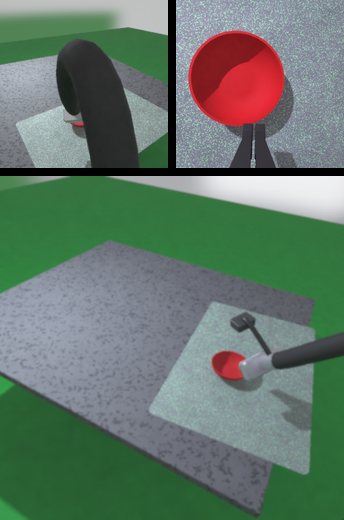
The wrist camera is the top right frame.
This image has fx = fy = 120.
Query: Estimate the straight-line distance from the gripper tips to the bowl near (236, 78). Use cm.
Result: 8.6 cm
